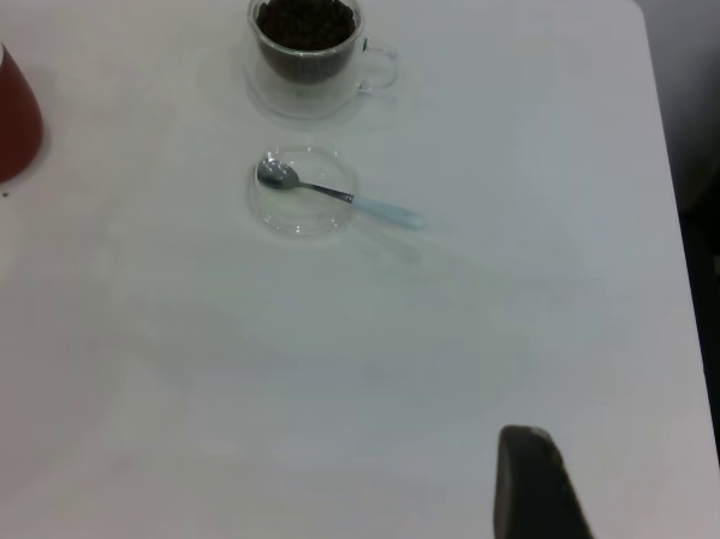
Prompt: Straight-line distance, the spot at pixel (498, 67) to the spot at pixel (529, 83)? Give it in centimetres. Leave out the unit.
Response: 3.1

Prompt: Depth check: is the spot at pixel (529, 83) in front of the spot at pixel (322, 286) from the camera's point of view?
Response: No

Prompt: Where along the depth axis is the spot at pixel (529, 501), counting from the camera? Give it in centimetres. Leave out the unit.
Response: 9.9

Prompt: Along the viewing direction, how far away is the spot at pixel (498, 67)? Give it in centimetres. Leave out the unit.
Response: 65.6

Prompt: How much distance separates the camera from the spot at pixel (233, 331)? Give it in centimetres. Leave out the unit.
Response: 50.3

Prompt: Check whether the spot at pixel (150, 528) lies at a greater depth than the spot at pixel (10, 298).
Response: No

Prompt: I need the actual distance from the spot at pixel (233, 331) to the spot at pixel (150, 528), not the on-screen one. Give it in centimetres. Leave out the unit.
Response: 13.6

